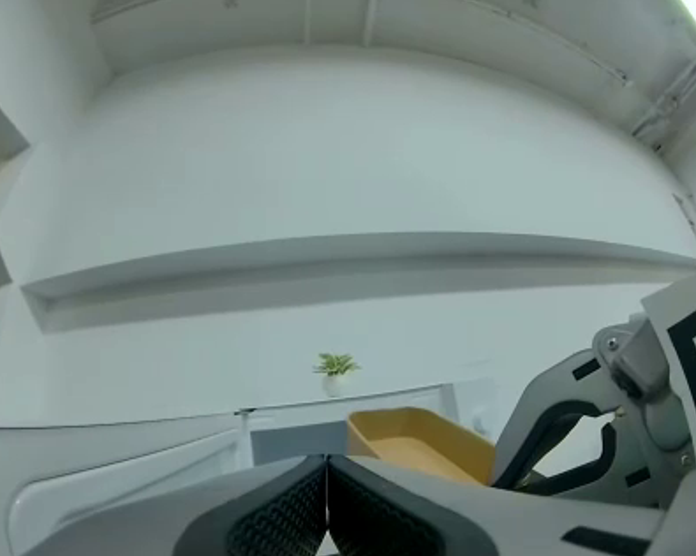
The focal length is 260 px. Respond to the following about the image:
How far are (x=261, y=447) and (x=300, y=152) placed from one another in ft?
3.18

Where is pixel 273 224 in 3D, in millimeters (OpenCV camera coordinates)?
(-223, -168, 798)

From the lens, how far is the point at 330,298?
0.89 meters

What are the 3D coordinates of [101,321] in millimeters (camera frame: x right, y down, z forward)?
(-899, 126, 733)

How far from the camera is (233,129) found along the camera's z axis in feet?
3.30

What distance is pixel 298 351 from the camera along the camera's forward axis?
799mm

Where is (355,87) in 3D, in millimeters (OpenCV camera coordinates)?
(52, -999, 1274)

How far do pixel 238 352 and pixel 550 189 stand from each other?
1.53 metres

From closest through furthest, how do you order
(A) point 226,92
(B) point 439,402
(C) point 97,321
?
1. (B) point 439,402
2. (C) point 97,321
3. (A) point 226,92

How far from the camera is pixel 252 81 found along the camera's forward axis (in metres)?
1.22

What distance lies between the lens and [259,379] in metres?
0.74

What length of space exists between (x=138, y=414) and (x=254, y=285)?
584 mm

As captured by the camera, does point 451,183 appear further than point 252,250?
Yes

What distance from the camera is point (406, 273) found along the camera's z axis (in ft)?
3.20

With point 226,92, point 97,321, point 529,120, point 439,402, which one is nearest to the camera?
point 439,402

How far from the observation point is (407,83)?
4.536 feet

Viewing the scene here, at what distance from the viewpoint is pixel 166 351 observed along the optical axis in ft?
2.40

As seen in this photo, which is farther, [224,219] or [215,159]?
[215,159]

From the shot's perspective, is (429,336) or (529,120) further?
(529,120)

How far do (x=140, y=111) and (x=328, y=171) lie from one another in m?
1.11

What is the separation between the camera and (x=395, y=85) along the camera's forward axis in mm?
1345

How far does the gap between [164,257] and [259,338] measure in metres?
0.40

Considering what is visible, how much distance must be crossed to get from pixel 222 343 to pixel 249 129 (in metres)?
0.87
